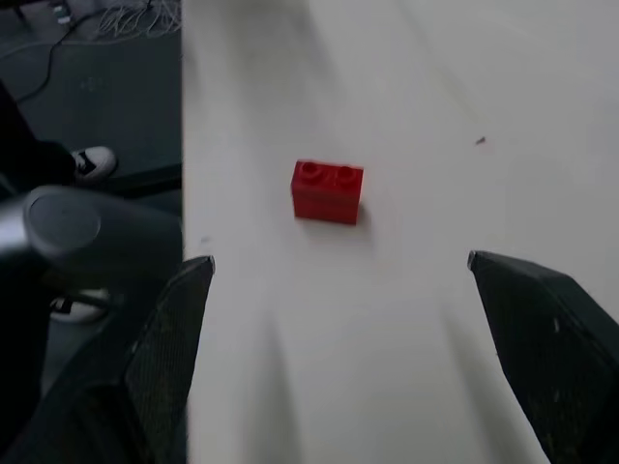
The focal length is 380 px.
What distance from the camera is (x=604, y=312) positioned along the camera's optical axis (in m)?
0.066

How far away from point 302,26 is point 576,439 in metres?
0.289

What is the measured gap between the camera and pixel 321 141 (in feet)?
0.744

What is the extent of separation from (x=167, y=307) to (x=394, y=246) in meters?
0.141

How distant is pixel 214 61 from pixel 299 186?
143mm

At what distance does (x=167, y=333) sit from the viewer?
71 mm

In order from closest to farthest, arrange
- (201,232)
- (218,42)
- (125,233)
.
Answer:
(201,232), (218,42), (125,233)

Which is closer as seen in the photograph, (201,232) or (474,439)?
(474,439)

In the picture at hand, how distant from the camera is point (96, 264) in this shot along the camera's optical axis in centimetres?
35.1

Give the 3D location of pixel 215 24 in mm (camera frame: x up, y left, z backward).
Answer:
(156, 64, -281)

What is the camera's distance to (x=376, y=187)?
21.0 cm

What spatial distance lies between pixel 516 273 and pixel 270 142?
0.565 ft

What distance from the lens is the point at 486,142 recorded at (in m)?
0.223

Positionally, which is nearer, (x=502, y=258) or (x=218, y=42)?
(x=502, y=258)

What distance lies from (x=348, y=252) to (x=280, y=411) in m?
0.080

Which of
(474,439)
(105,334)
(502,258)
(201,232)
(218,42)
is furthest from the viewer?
(218,42)

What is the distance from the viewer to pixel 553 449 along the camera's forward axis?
2.68 inches

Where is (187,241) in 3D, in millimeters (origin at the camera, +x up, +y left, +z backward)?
(-4, 60, -198)

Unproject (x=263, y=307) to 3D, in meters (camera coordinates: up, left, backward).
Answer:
(-0.035, 0.018, -0.180)

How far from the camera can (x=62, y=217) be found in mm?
332

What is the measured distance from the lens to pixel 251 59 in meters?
0.262

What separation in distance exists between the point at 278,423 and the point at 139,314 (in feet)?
0.369
